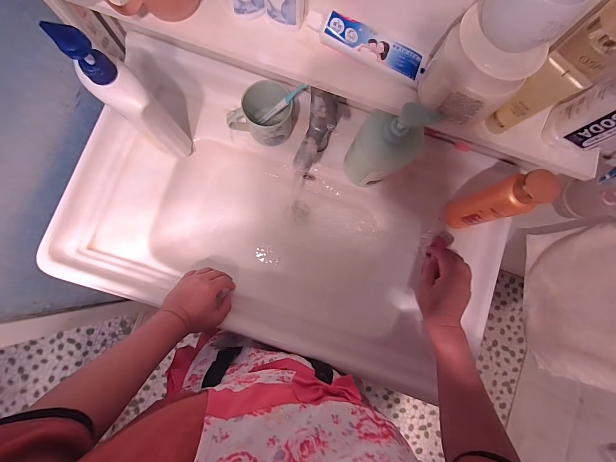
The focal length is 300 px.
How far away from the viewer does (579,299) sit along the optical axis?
61.3 cm

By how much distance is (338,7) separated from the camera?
1.211ft

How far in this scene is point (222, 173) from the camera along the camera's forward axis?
2.173ft

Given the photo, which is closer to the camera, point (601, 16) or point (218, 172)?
point (601, 16)

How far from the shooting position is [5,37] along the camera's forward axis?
0.418m

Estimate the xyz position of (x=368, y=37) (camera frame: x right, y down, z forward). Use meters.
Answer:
(0.074, -0.236, 0.363)

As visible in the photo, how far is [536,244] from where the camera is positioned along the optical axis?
739 mm

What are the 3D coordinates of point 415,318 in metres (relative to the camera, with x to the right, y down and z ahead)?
(0.206, 0.169, 0.573)

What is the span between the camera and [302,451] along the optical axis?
0.218 meters

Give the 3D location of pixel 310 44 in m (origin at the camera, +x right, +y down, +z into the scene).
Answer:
(0.003, -0.235, 0.375)

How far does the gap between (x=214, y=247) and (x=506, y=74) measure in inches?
22.53

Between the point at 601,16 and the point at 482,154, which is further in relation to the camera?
the point at 482,154

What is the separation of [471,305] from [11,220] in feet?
2.744

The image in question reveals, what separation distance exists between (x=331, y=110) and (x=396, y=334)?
1.408ft

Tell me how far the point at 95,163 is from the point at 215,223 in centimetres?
24.6

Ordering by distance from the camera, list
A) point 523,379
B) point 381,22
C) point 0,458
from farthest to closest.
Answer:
point 523,379 > point 381,22 > point 0,458

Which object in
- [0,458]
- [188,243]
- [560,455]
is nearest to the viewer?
[0,458]

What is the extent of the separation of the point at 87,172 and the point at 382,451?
637 mm

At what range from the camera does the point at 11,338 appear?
0.564 m

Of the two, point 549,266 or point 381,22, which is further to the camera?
point 549,266

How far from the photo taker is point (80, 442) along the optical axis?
10.15 inches

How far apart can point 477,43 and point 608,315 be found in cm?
59.0

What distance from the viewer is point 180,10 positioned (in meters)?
0.367
